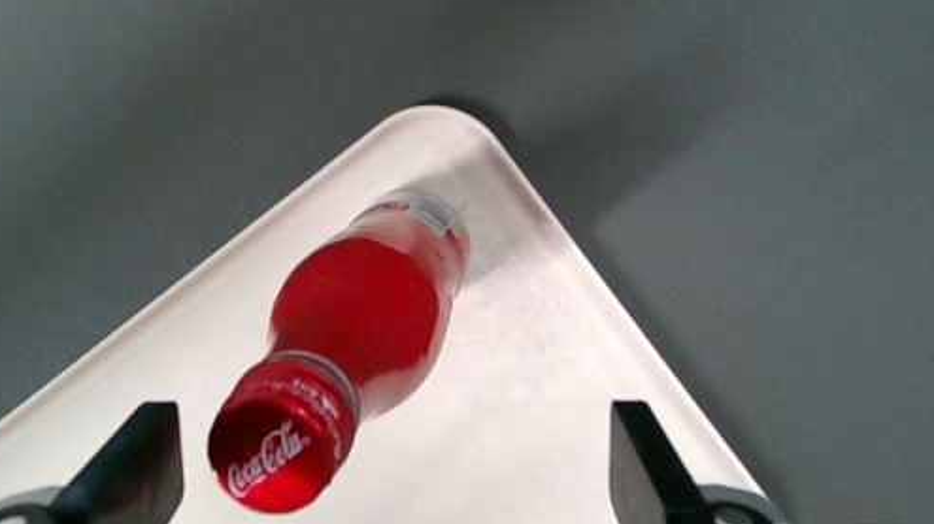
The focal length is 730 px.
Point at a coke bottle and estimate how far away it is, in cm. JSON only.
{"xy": [359, 321], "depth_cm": 18.5}
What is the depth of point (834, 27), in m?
0.29
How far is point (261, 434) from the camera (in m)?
0.15
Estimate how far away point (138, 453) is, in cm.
12.0
